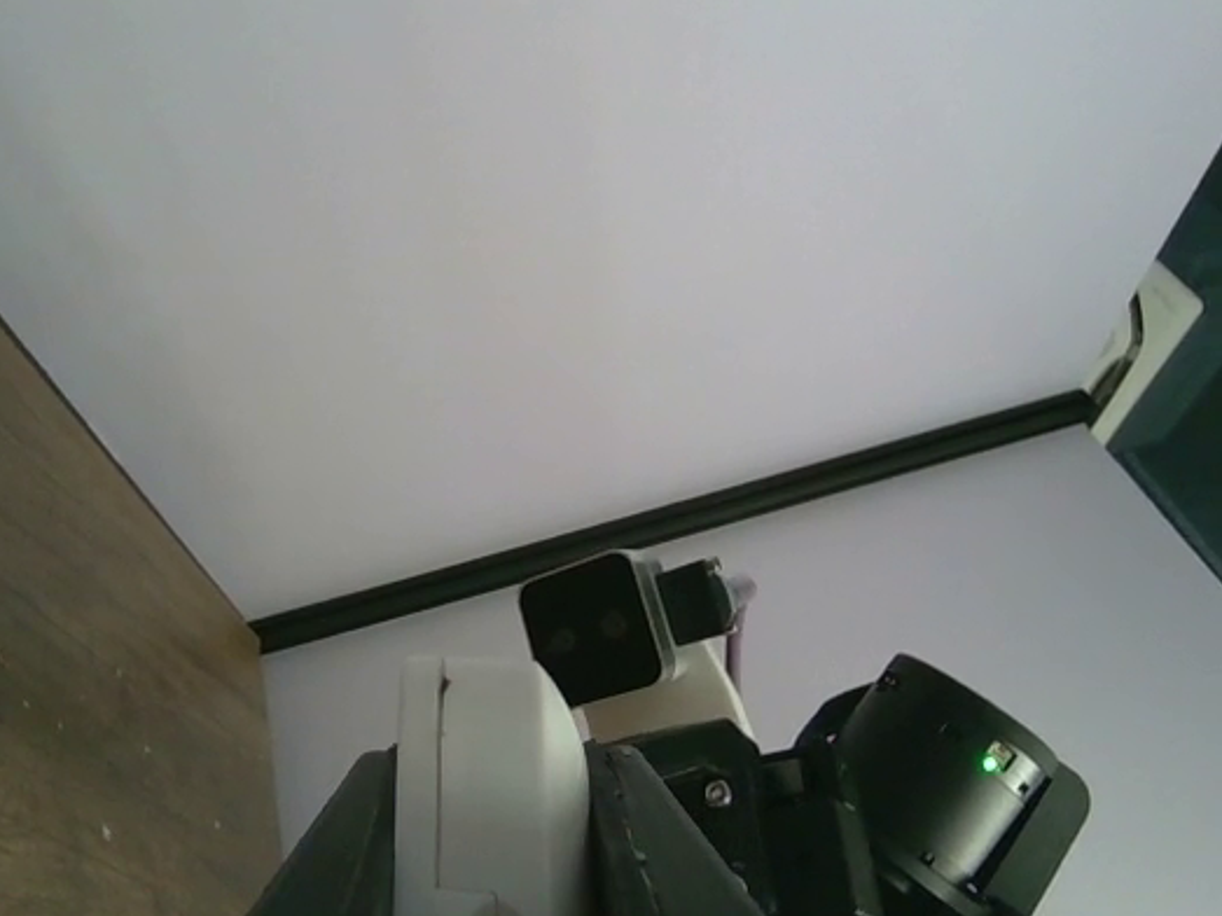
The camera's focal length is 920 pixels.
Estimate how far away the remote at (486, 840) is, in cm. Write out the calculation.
Physical size ≈ 1.8 cm
Edge pixels: (396, 840), (587, 840)
Size in the image = 587 - 396 = 191 px
Depth = focal length · physical size / size in the image = 920 · 1.8 / 191 = 8.7 cm
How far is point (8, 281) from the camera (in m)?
0.57
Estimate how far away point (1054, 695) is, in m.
0.84
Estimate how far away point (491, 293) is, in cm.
68.8
